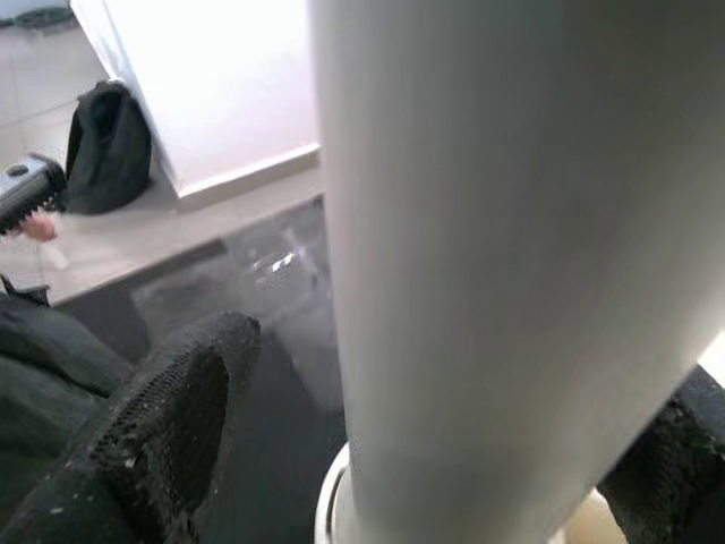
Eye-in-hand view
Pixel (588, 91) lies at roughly 3.5 centimetres from the camera.
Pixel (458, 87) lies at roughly 3.8 centimetres from the camera.
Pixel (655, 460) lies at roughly 6.4 centimetres from the camera.
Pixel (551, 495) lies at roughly 6.7 centimetres from the camera.
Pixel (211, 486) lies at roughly 7.1 centimetres from the camera.
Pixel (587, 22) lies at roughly 3.2 centimetres from the camera.
